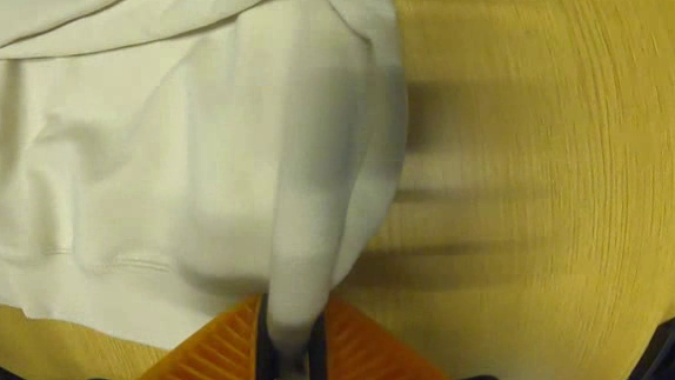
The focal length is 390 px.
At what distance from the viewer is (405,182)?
18.0 cm

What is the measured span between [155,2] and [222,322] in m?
0.181

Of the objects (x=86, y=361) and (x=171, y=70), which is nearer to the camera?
(x=171, y=70)

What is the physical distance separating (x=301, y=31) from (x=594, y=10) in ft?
0.584

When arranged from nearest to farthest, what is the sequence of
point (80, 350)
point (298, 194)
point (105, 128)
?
point (298, 194), point (105, 128), point (80, 350)

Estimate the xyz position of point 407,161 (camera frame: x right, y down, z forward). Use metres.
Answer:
(0.034, -0.015, 0.178)

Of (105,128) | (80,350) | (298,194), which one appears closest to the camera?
(298,194)

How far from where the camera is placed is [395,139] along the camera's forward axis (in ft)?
0.529

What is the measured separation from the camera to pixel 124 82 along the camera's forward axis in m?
0.169

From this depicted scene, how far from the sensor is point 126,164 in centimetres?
17.0

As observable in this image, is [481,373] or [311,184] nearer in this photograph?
[311,184]

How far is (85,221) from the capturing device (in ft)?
0.557

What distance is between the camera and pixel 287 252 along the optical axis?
144 millimetres

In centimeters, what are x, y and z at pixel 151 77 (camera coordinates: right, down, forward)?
(-9.7, -6.4, 16.9)

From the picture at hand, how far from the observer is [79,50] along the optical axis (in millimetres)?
162

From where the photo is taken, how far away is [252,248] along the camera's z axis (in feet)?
0.530

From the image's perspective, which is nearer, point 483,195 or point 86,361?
point 483,195

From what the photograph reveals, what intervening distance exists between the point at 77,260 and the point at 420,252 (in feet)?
0.629

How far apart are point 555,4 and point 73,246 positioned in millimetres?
321

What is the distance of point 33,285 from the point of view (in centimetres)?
18.3

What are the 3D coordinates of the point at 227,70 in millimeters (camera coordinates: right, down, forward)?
(-52, -63, 162)

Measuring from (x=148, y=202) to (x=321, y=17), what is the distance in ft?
0.443

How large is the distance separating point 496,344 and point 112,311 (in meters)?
0.223
